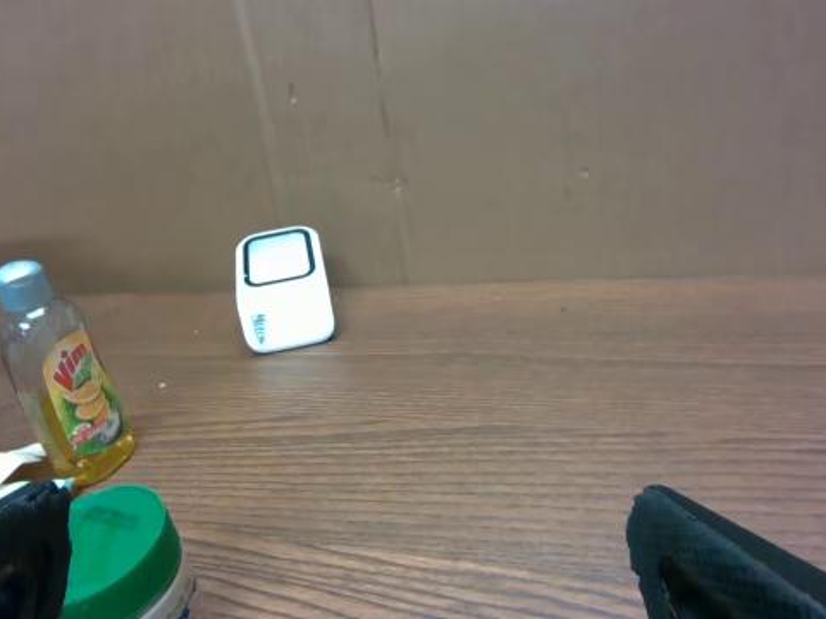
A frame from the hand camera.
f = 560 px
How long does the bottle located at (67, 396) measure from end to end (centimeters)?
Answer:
I'd put the bottle located at (67, 396) at 16.5 cm.
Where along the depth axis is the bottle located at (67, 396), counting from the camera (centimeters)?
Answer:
About 38.3 cm.
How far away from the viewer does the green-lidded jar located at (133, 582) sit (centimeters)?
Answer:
22.6 cm from the camera.
